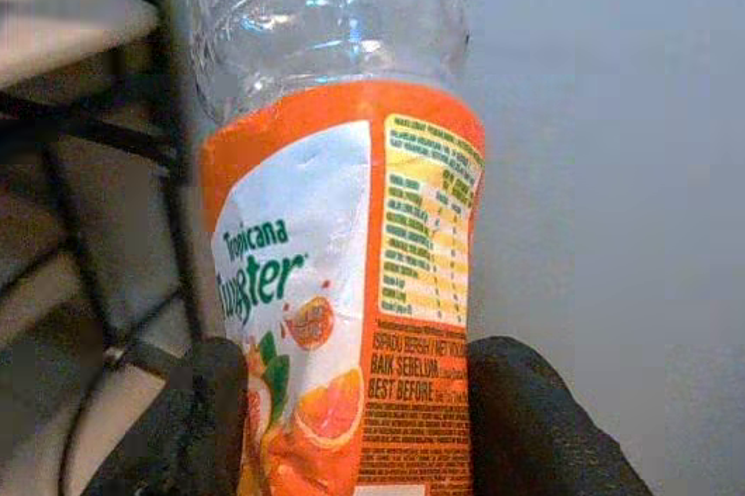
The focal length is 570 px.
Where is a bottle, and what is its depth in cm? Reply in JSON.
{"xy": [343, 156], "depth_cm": 8.2}
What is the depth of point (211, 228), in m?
0.100
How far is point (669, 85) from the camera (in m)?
0.407
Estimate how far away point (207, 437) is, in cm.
7.1
